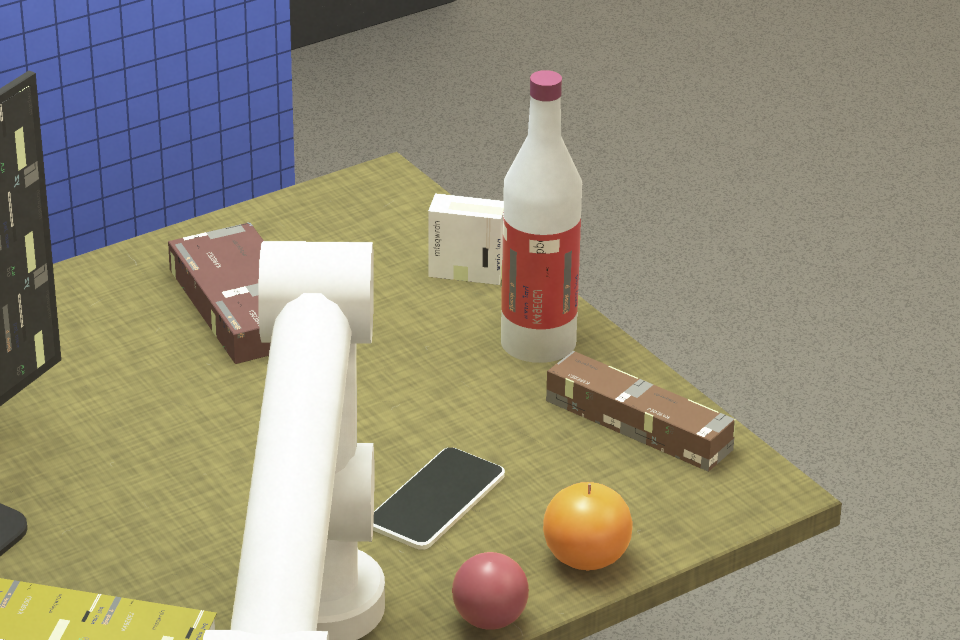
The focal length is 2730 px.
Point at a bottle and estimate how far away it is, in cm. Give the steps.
Position in the image: (541, 235)
Opposite edges: (503, 215), (580, 217)
Apparent size = √((580 − 503)² + (217 − 215)²) = 77 px
Actual size ≈ 7.5 cm
Depth = focal length × actual size / apparent size = 2730 × 7.5 / 77 = 265.9 cm
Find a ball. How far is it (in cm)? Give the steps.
Position in the image: (490, 590)
Opposite edges: (473, 556), (507, 624)
Apparent size = √((507 − 473)² + (624 − 556)²) = 76 px
Actual size ≈ 6.5 cm
Depth = focal length × actual size / apparent size = 2730 × 6.5 / 76 = 233.5 cm
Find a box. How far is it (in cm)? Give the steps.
Position in the image: (465, 239)
Opposite edges: (463, 280), (466, 197)
Apparent size = √((466 − 463)² + (280 − 197)²) = 83 px
Actual size ≈ 8.8 cm
Depth = focal length × actual size / apparent size = 2730 × 8.8 / 83 = 289.4 cm
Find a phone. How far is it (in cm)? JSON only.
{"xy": [436, 498], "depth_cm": 251.4}
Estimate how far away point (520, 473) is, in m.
2.561
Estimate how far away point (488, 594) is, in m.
2.332
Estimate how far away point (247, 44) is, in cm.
318.2
